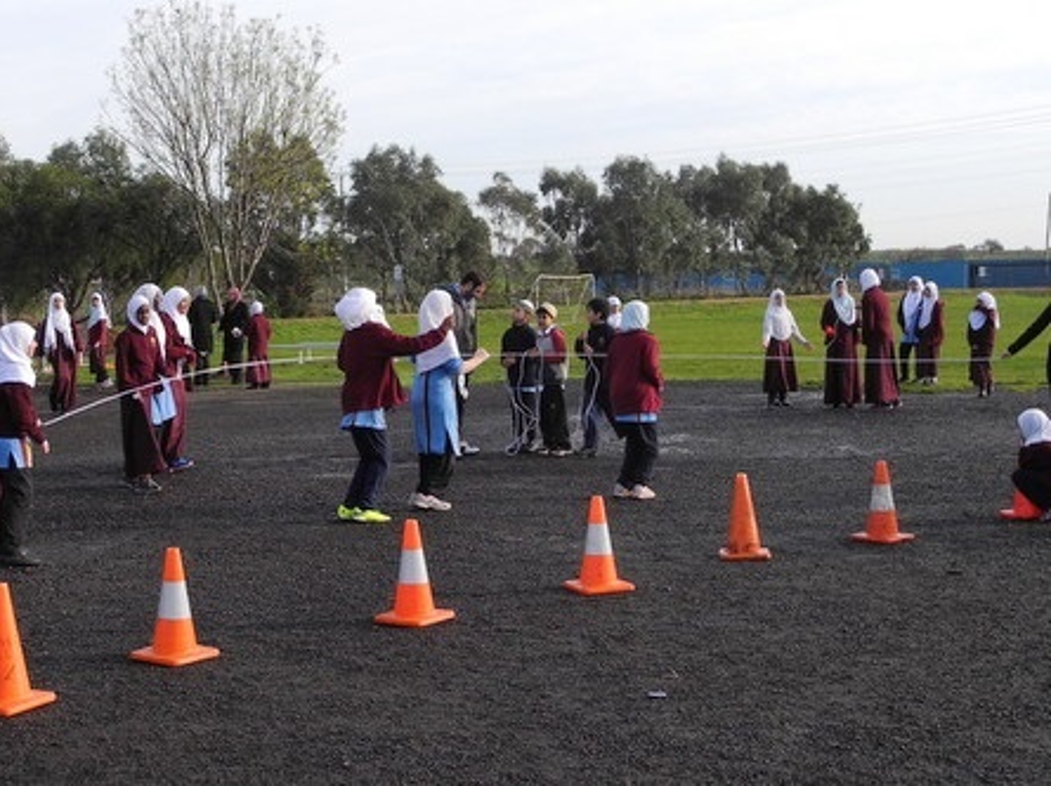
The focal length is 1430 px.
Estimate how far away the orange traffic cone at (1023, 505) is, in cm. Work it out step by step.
Edges: (999, 513), (1042, 514)
Actual span ≈ 34.0 cm
Span in pixels = √((1042 - 999)² + (514 - 513)²) = 43 px
Distance = focal length · actual span / span in pixels = 1430 · 34.0 / 43 = 1130.7 cm
